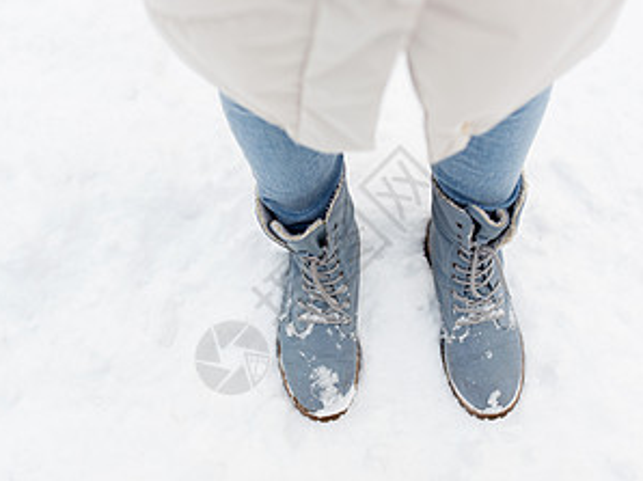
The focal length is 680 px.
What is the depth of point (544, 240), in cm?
93.5
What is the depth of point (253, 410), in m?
0.865
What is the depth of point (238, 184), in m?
0.990
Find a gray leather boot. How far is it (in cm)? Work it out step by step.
Position in the image: (320, 309)
Endpoints: (320, 419), (341, 175)
Size in pixels = √((341 − 320)² + (419 − 175)²) = 245 px
True size ≈ 30.7 cm
Depth = focal length × true size / size in pixels = 680 × 30.7 / 245 = 85.2 cm
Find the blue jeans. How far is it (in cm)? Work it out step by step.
Position in the image: (320, 173)
Endpoints: (251, 165), (523, 160)
Size in pixels = √((523 − 251)² + (165 − 160)²) = 272 px
True size ≈ 26.7 cm
Depth = focal length × true size / size in pixels = 680 × 26.7 / 272 = 66.8 cm
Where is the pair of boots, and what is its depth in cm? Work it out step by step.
Position in the image: (456, 290)
Endpoints: (281, 305), (512, 309)
Size in pixels = √((512 − 281)² + (309 − 305)²) = 231 px
True size ≈ 28.7 cm
Depth = focal length × true size / size in pixels = 680 × 28.7 / 231 = 84.5 cm
